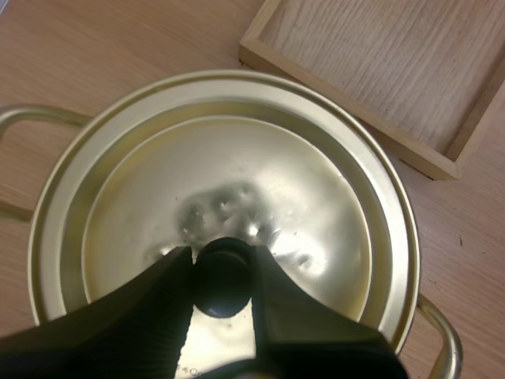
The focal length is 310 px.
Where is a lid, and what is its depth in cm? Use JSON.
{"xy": [203, 157], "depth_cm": 14.0}
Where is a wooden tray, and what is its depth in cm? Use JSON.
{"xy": [414, 66], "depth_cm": 20.4}
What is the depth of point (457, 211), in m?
0.22
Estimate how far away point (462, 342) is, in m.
0.22
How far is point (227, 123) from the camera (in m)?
0.14
